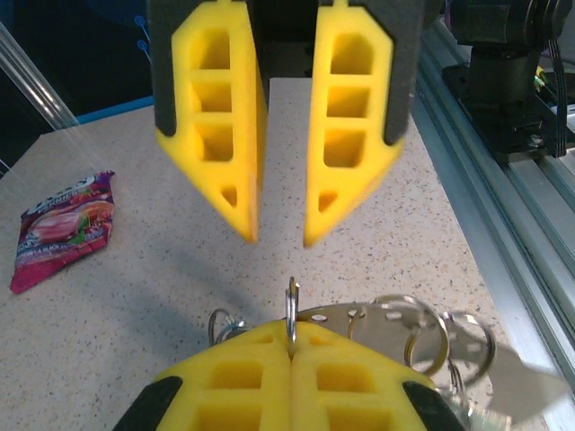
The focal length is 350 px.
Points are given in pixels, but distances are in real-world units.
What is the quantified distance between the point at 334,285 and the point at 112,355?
0.664 ft

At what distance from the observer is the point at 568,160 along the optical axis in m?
0.314

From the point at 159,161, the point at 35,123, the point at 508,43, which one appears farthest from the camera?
the point at 35,123

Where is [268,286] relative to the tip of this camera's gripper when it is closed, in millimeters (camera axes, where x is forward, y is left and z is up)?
(215, 18, -29)

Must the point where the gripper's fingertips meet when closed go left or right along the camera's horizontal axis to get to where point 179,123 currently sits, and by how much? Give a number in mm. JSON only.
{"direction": "left", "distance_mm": 30}

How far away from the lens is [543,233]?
27.2 cm

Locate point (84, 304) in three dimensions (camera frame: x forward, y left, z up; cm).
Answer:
(35.3, 20.7, -9.2)

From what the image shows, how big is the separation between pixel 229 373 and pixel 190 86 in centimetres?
7.0

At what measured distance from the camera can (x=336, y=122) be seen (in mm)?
89

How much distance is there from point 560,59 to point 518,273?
21.1cm

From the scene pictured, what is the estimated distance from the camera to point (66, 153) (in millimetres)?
628

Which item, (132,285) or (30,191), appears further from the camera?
(30,191)

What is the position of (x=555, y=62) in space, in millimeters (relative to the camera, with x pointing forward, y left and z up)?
(323, -250, 143)

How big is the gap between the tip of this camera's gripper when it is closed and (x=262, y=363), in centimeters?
2.4

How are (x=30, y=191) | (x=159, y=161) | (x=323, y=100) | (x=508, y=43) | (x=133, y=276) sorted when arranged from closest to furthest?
1. (x=323, y=100)
2. (x=508, y=43)
3. (x=133, y=276)
4. (x=159, y=161)
5. (x=30, y=191)

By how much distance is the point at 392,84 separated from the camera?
0.087 metres

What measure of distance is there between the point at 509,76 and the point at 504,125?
47 millimetres

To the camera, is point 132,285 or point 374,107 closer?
point 374,107

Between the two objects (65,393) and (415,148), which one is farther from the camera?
(415,148)

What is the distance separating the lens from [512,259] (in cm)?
27.4

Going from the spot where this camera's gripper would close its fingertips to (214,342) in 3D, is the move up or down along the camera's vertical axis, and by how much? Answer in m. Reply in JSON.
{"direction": "down", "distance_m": 0.069}

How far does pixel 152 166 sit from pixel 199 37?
0.456 meters

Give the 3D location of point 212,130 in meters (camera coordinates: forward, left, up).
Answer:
(0.093, 0.020, 0.022)

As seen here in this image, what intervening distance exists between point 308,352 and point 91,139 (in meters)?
0.695

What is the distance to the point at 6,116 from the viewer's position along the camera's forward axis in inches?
25.98

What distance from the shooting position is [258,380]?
0.072m

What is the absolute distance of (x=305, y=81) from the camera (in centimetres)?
56.8
